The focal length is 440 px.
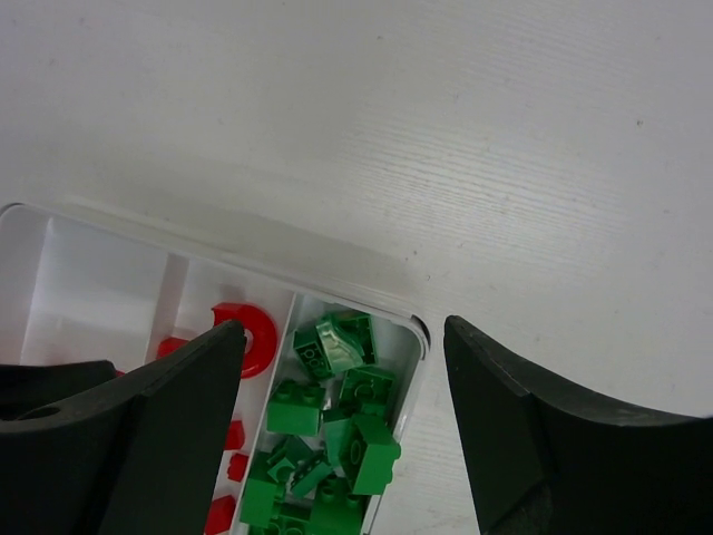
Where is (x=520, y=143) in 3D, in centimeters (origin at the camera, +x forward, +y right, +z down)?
(28.1, 10.4, -8.2)

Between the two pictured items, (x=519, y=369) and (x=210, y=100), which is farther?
(x=210, y=100)

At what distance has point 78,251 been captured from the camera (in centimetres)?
29.4

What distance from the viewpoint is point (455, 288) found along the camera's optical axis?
29.3 cm

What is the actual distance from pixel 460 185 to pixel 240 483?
254mm

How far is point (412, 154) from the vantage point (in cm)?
28.4

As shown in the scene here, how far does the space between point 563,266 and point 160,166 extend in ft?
0.90

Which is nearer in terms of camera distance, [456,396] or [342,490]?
[456,396]

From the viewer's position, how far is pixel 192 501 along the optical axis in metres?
0.10

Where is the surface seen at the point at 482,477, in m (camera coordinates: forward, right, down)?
(0.104, 0.030, 0.049)

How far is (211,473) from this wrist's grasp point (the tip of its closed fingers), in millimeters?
59

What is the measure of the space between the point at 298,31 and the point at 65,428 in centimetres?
27.7

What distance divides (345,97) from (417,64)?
50 millimetres

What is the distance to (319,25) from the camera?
276 mm

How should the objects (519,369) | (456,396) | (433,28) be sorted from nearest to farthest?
(519,369)
(456,396)
(433,28)

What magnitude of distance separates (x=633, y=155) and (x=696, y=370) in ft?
0.50

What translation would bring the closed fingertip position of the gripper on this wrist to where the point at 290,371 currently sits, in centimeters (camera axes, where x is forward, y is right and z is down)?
(14.4, -4.0, 4.8)

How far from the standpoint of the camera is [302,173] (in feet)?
0.94

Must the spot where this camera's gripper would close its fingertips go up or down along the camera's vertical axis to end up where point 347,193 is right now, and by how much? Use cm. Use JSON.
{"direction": "up", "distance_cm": 7.0}

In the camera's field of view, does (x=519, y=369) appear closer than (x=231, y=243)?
Yes

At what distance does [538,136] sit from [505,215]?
2.13 inches

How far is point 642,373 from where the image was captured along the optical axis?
0.969 feet

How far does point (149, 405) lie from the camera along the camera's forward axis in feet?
0.27

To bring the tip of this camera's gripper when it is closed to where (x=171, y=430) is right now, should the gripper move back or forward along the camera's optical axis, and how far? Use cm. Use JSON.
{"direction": "back", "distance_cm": 5.8}

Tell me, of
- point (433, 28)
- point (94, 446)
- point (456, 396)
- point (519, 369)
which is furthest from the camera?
point (433, 28)

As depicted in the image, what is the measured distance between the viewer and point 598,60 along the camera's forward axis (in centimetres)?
27.3

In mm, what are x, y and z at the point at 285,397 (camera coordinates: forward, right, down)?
(268, -45, 77)
